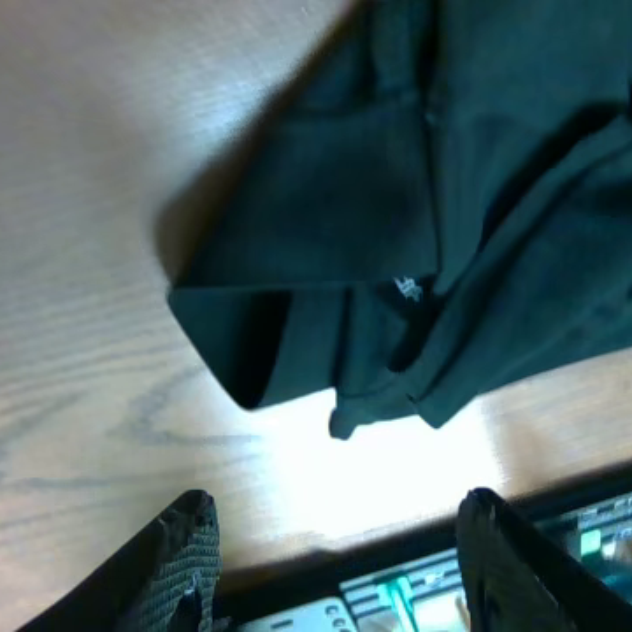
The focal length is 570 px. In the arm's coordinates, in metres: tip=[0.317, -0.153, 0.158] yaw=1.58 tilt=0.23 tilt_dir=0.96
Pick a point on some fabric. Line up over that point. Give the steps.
Fabric: at (564, 178)
Spot straight below the gripper: (264, 192)
Offset right in the image ≈ 0.118 m
Offset up in the image ≈ 0.002 m
Image right, in the arm's axes = (cos(yaw), sin(yaw)) = (cos(1.58), sin(1.58)) = (-0.009, 1.000)
Image up, in the arm's axes = (-sin(yaw), cos(yaw)) = (-1.000, -0.009)
Move = offset right · image right + offset up · image up = 0.118 · (-0.009, 1.000) + 0.002 · (-1.000, -0.009) = (-0.003, 0.118) m
New position = tip + move = (0.317, -0.153) + (-0.003, 0.118) = (0.314, -0.035) m
Distance to move = √((-0.003)² + 0.118²) = 0.118 m
Lined up to begin with (within 0.02 m)? 0.118 ≥ 0.02, so no
